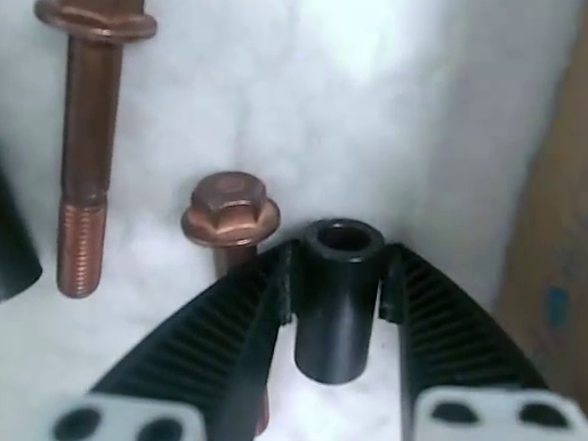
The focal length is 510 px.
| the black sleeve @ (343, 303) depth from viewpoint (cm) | 11 |
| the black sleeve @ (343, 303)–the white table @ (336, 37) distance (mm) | 54 |
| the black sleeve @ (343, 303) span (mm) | 38 |
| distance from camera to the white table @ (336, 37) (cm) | 9 |
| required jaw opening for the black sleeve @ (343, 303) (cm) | 2 |
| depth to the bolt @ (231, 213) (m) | 0.10 |
